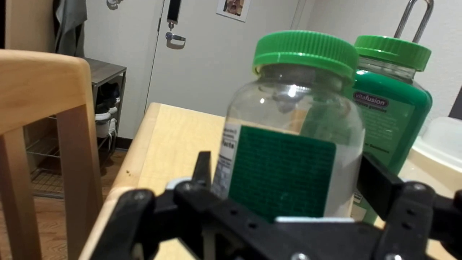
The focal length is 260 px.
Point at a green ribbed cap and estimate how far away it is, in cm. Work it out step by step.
Location: (388, 49)
Edge pixels: (389, 61), (395, 38)
Apparent size = sqrt((395 - 389)^2 + (61 - 38)^2) = 24 px
Actual size ≈ 1.8 cm
Depth = focal length * actual size / apparent size = 260 * 1.8 / 24 = 19.5 cm
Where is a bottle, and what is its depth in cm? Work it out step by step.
Location: (286, 172)
Edge pixels: (227, 113), (363, 141)
Apparent size = sqrt((363 - 227)^2 + (141 - 113)^2) = 139 px
Actual size ≈ 7.0 cm
Depth = focal length * actual size / apparent size = 260 * 7.0 / 139 = 13.1 cm
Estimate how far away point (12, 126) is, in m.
0.22
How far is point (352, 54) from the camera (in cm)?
13.6
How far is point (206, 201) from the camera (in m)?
0.10
